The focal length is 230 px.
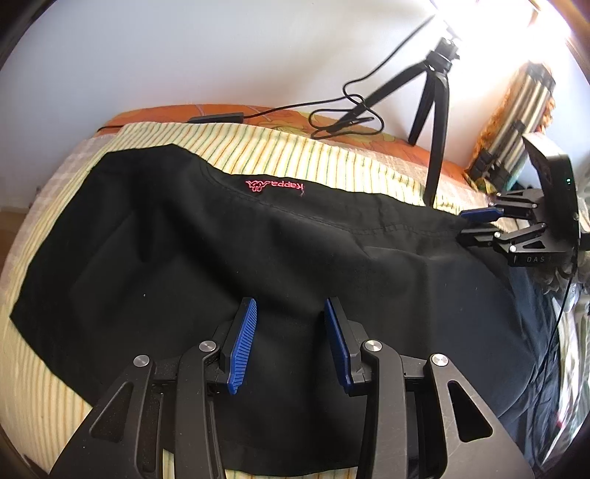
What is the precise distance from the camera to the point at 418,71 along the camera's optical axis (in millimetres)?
159

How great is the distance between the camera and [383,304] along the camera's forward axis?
118 mm

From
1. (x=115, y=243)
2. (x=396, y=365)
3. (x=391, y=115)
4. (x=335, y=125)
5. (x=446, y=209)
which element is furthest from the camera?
(x=391, y=115)

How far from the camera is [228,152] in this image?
170 mm

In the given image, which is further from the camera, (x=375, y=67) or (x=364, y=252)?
(x=375, y=67)

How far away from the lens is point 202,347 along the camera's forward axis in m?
0.074

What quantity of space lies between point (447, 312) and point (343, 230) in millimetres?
92

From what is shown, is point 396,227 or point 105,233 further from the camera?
point 396,227

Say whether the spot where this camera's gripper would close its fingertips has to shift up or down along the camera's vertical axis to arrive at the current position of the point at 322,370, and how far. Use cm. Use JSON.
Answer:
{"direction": "down", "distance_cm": 2.5}

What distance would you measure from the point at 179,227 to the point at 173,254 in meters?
0.016

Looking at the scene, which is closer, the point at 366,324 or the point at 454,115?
the point at 366,324

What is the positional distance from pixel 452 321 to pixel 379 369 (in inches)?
3.89

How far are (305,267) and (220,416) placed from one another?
8.8 cm

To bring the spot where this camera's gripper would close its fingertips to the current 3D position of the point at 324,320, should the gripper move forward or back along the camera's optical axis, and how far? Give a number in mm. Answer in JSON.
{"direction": "back", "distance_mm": 21}

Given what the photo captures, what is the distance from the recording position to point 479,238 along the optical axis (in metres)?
0.158

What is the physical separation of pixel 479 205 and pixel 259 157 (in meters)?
0.297

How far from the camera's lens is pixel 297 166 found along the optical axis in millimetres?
174

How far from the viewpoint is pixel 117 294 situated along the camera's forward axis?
0.313 feet

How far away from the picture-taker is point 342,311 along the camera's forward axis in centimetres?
10.0

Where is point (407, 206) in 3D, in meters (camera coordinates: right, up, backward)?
(0.097, 0.031, -0.174)

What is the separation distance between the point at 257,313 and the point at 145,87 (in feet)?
1.099

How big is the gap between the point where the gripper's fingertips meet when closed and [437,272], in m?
0.103

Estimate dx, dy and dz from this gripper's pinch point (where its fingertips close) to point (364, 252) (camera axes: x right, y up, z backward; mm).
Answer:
(43, 29, -1)

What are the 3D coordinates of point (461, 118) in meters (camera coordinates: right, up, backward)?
(0.265, 0.196, -0.245)

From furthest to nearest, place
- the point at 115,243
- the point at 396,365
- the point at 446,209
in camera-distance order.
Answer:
the point at 446,209, the point at 115,243, the point at 396,365

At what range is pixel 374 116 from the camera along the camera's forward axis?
27.8 cm

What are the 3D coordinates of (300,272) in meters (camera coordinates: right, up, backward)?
(0.004, -0.015, -0.120)
